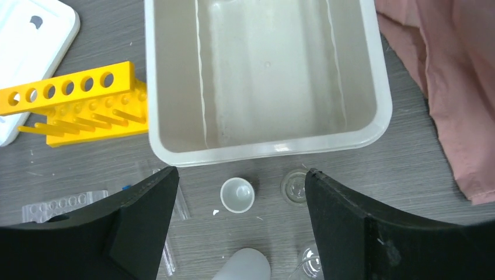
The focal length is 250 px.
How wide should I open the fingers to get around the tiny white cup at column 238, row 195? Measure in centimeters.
4.6cm
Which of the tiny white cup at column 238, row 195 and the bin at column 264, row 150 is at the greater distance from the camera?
The tiny white cup
